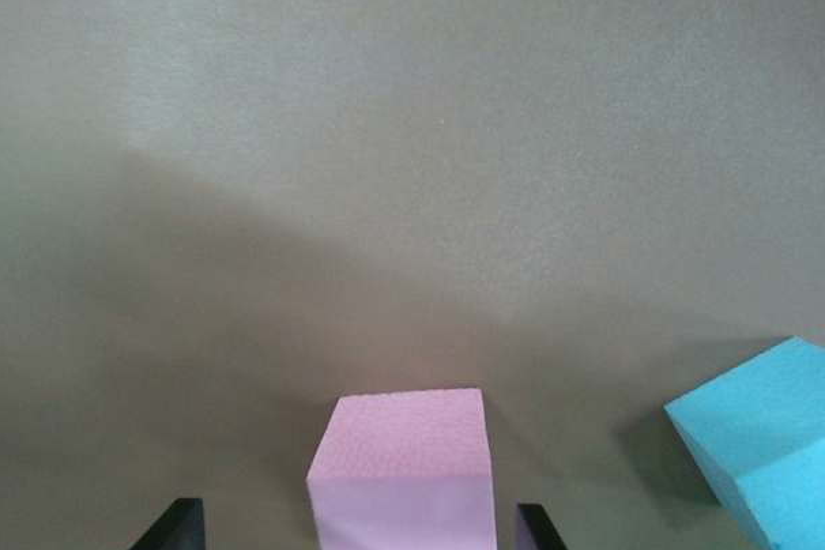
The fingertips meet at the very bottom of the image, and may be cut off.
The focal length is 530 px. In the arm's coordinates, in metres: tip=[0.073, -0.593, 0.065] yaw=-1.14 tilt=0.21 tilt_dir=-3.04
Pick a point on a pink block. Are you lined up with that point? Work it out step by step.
Pink block: pixel (399, 477)
Spot straight below the gripper: (363, 516)
Error right in the picture: about 0.012 m
Error up in the picture: about 0.014 m
Picture right, in the arm's axes = (cos(yaw), sin(yaw)) = (cos(-1.14), sin(-1.14)) = (0.418, -0.909)
Picture up, in the arm's axes = (-sin(yaw), cos(yaw)) = (0.909, 0.418)
Move = error right * picture right + error up * picture up = 0.012 * (0.418, -0.909) + 0.014 * (0.909, 0.418) = (0.018, -0.005) m
Target = tip + move = (0.073, -0.593) + (0.018, -0.005) = (0.091, -0.598) m
Length of the move = sqrt(0.018^2 + (-0.005)^2) = 0.019 m
Lined up (within 0.02 m)? 0.019 < 0.02, so yes
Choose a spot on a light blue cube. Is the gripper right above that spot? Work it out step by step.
Light blue cube: pixel (750, 426)
Spot straight below the gripper: (363, 516)
Error right in the picture: about 0.136 m
Error up in the picture: about 0.018 m
Picture right, in the arm's axes = (cos(yaw), sin(yaw)) = (cos(-1.14), sin(-1.14)) = (0.418, -0.909)
Picture up, in the arm's axes = (-sin(yaw), cos(yaw)) = (0.909, 0.418)
Move = error right * picture right + error up * picture up = 0.136 * (0.418, -0.909) + 0.018 * (0.909, 0.418) = (0.073, -0.116) m
Target = tip + move = (0.073, -0.593) + (0.073, -0.116) = (0.146, -0.709) m
Length of the move = sqrt(0.073^2 + (-0.116)^2) = 0.137 m
Lined up (within 0.02 m)? 0.137 >= 0.02, so no
